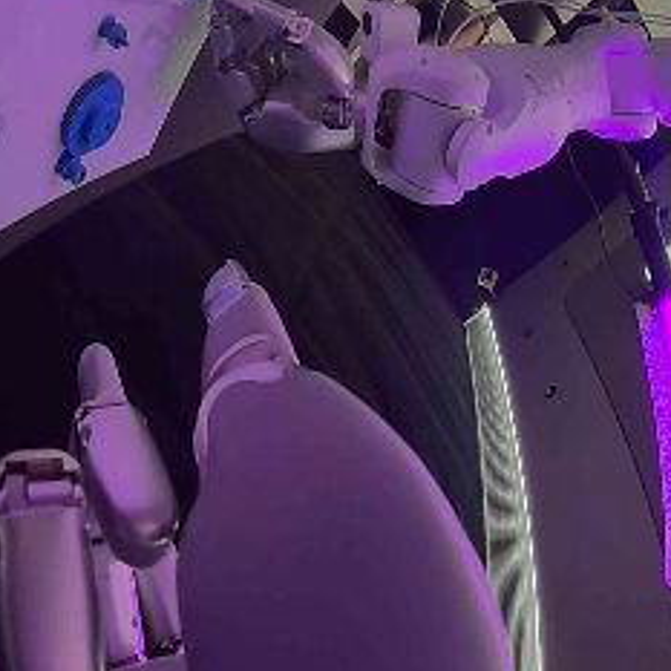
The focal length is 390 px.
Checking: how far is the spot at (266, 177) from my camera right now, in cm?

About 137.0 centimeters

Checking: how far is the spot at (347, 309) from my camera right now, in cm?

About 136.5 centimeters

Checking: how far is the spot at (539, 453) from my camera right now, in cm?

About 168.7 centimeters

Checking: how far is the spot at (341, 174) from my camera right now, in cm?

About 220.0 centimeters

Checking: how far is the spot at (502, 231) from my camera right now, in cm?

About 267.9 centimeters

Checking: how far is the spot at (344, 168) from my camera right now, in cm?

About 232.7 centimeters

